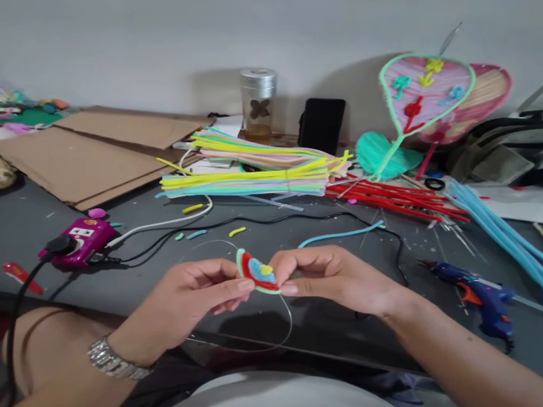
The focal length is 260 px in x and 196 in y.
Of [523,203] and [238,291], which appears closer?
[238,291]

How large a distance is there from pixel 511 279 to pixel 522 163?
0.866 feet

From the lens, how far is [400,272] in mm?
386

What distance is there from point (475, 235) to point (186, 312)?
489mm

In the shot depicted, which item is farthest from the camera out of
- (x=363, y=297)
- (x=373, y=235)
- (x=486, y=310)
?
(x=373, y=235)

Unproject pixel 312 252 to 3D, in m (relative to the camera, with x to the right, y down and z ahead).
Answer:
(0.038, 0.062, 0.239)

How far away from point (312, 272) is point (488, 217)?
0.403 m

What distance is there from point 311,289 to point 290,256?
4.3cm

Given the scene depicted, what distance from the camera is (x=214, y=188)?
47.4cm

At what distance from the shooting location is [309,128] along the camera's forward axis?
1.909ft

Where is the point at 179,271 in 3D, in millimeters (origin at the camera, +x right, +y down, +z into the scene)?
(-86, 83, 227)

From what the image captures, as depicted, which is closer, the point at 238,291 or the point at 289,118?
the point at 238,291

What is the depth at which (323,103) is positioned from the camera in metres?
0.565

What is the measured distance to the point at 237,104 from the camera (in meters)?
0.675

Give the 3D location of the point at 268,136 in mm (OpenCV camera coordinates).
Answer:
(-9, -198, 631)

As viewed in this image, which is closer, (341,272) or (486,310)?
(341,272)

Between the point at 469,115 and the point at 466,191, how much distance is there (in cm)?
17.7

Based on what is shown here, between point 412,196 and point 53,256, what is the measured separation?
60.8cm

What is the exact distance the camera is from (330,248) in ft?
0.792

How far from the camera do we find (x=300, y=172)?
0.484 meters

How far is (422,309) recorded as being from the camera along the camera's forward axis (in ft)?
0.738

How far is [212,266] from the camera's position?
241mm

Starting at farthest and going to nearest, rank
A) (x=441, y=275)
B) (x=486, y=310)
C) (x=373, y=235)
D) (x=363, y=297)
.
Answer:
(x=373, y=235) → (x=441, y=275) → (x=486, y=310) → (x=363, y=297)
